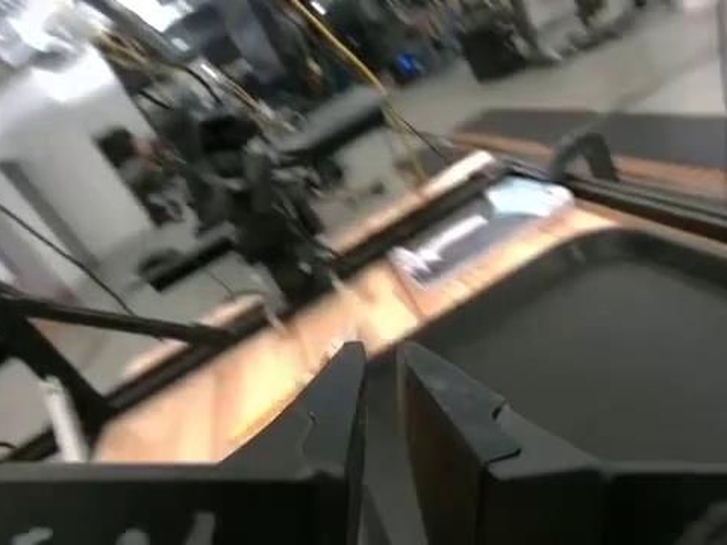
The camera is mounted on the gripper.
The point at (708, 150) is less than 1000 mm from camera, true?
no

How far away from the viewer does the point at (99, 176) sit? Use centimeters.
469.0 cm

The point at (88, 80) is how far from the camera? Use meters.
4.446 m

